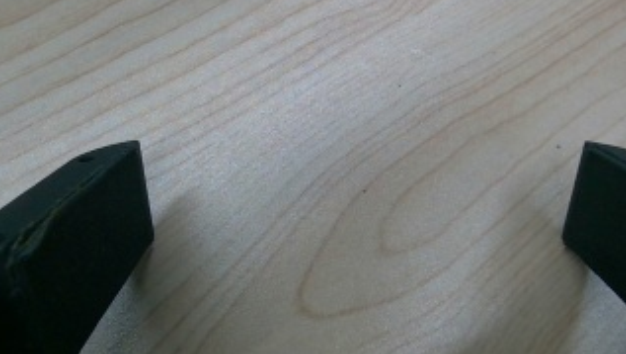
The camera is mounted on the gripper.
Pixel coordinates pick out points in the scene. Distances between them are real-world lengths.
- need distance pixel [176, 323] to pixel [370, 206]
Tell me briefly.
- 3.9 centimetres or so.
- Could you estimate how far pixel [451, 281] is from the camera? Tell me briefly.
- Somewhere near 7.5 centimetres.
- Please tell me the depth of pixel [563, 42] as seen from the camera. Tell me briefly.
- 9.3 centimetres or so.
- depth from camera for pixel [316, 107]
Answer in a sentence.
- The camera is 8.7 centimetres from pixel [316, 107].
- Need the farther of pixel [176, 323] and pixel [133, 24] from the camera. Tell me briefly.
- Pixel [133, 24], by depth.
